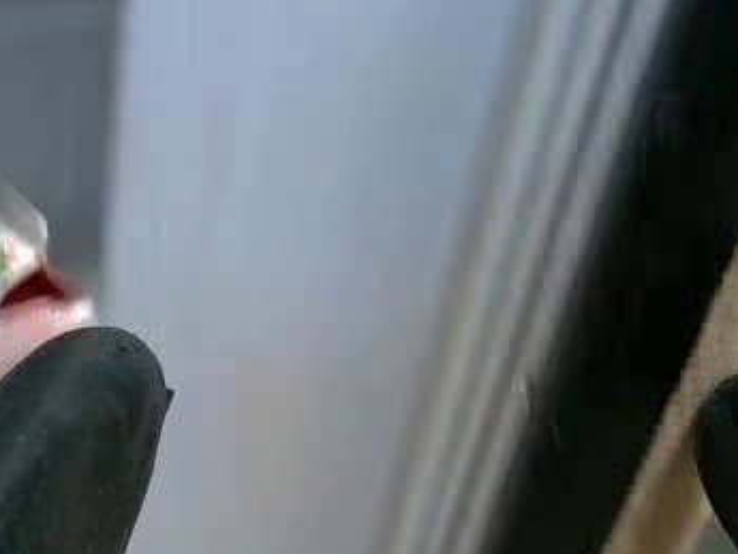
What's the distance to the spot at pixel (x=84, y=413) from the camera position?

8 centimetres

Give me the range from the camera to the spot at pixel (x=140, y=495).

10 centimetres

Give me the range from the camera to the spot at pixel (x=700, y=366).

10 centimetres

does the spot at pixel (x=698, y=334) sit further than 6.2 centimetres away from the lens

yes

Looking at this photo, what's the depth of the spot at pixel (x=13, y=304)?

32 centimetres

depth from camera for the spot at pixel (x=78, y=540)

7 centimetres

